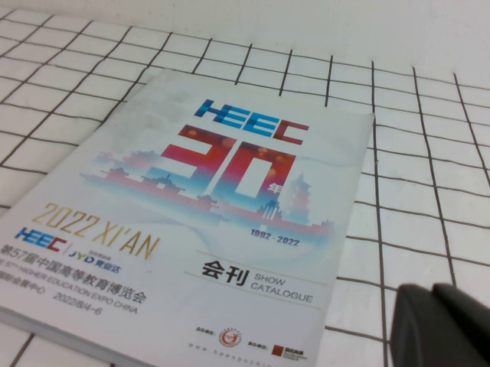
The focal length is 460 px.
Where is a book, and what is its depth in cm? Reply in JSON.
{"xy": [179, 244], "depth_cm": 30.2}
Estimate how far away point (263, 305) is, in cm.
27.2
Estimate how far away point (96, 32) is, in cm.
55.9
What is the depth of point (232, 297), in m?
0.275
